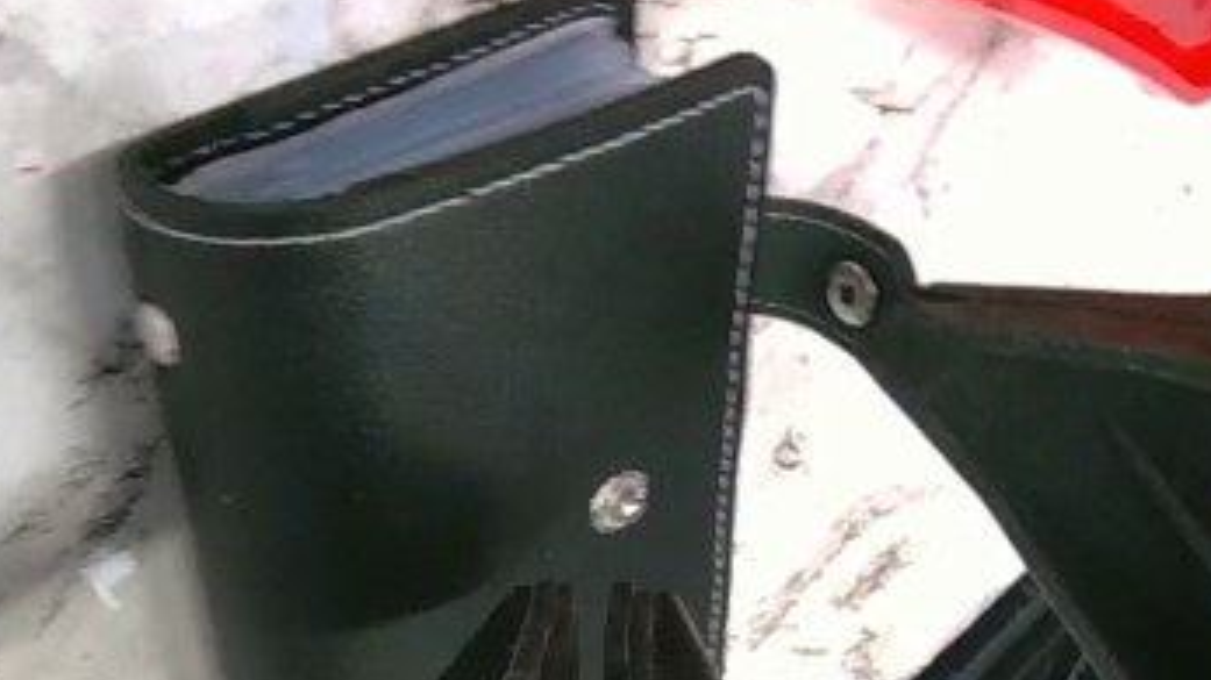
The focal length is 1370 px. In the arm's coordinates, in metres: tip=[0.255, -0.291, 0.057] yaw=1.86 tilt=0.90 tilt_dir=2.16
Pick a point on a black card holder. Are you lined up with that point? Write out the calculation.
Black card holder: at (455, 374)
Going straight down, the gripper lands at: (478, 549)
Offset right in the picture: about 0.000 m
Offset up in the picture: about 0.024 m
Picture right, in the arm's axes = (cos(yaw), sin(yaw)) = (cos(1.86), sin(1.86)) = (-0.285, 0.958)
Picture up, in the arm's axes = (-sin(yaw), cos(yaw)) = (-0.958, -0.285)
Move = offset right * picture right + offset up * picture up = 0.000 * (-0.285, 0.958) + 0.024 * (-0.958, -0.285) = (-0.023, -0.007) m
Target = tip + move = (0.255, -0.291) + (-0.023, -0.007) = (0.232, -0.298) m
Length of the move = sqrt((-0.023)^2 + (-0.007)^2) = 0.024 m
Lined up (within 0.02 m)? 0.024 >= 0.02, so no
